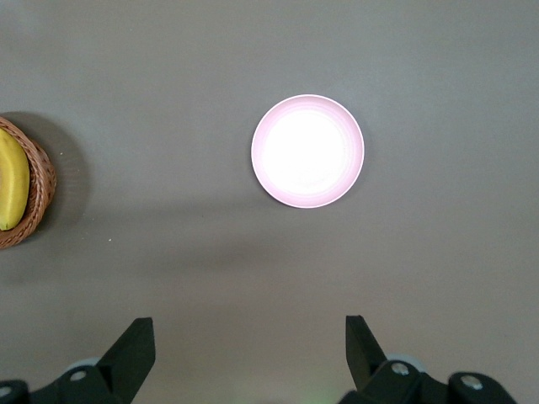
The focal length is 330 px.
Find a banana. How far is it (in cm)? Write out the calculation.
Location: (13, 162)
Edge pixels: (14, 139), (14, 226)
Span in pixels = 226 - 139 = 87 px
True span ~ 15.6 cm
Depth = focal length * true span / span in pixels = 330 * 15.6 / 87 = 59.2 cm
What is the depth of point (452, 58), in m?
0.558
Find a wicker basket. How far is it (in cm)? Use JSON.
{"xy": [42, 170], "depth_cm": 54.5}
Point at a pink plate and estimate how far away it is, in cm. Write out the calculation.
Location: (307, 151)
Edge pixels: (307, 94), (307, 207)
Span in pixels = 207 - 94 = 113 px
True span ~ 19.7 cm
Depth = focal length * true span / span in pixels = 330 * 19.7 / 113 = 57.5 cm
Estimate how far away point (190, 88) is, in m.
0.581
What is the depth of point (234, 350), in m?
0.657
